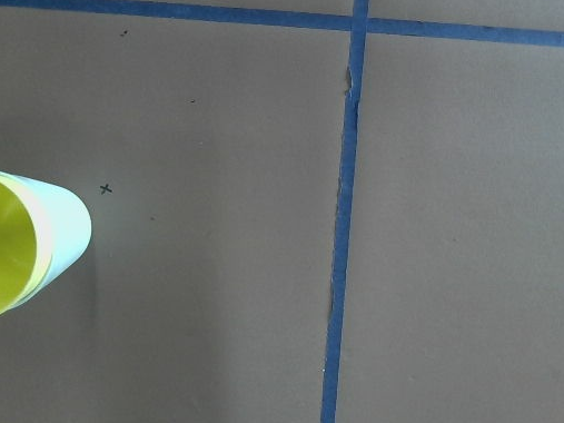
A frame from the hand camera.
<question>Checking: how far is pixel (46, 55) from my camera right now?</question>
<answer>34.6 centimetres</answer>
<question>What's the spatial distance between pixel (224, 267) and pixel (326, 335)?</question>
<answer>8.6 centimetres</answer>
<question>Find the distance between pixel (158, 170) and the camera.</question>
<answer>35.3 centimetres</answer>
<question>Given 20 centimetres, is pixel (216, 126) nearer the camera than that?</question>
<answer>nope</answer>
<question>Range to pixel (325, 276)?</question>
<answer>35.9 centimetres</answer>
